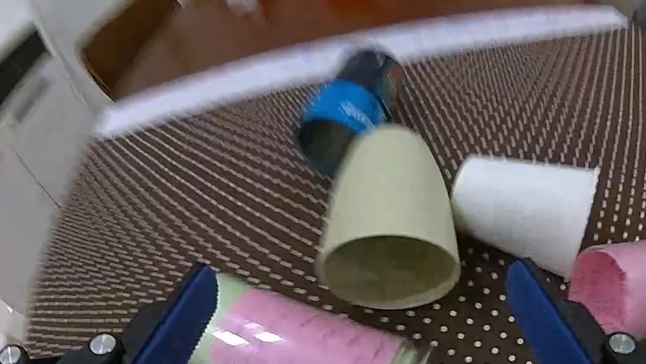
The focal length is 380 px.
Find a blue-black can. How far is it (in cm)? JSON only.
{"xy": [358, 101], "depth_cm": 29.3}
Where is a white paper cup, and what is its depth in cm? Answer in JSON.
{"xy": [524, 208], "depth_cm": 20.3}
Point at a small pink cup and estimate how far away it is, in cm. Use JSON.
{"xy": [642, 285], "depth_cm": 14.7}
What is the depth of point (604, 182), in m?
0.265
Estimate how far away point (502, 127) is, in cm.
33.1
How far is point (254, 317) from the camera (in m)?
0.169
